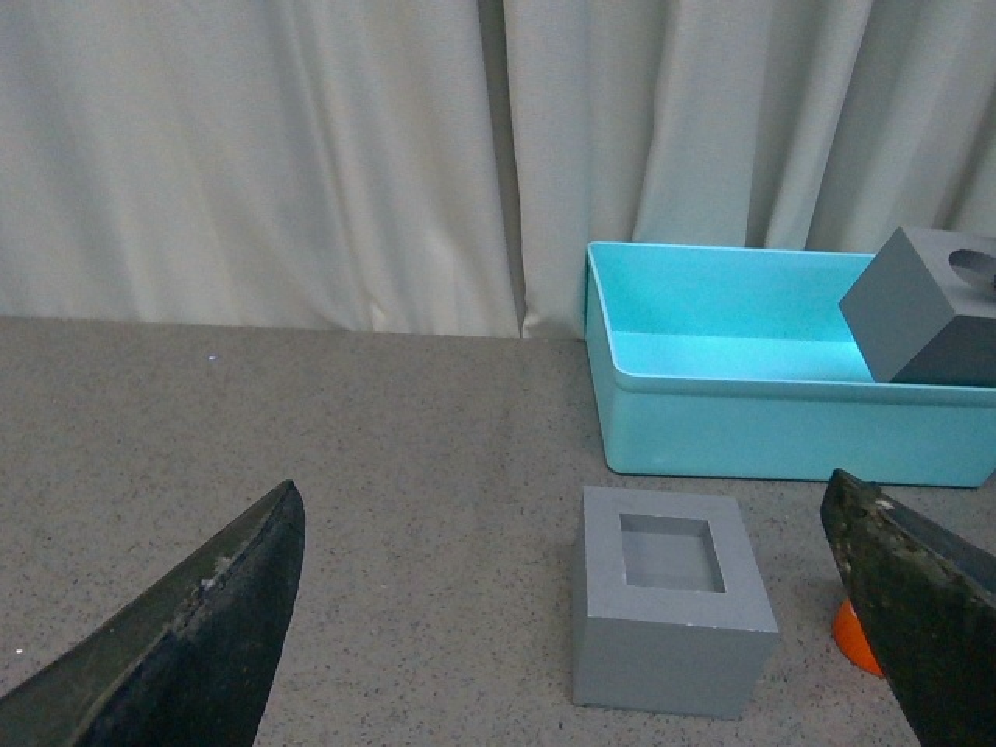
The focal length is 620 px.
[INFO] alignment offset from the gripper axis to the box at pixel [676, 631]: 3.0in right, then 7.2in down
[INFO] the box at pixel [676, 631] ahead of fingertips along the tool axis: 4.6in
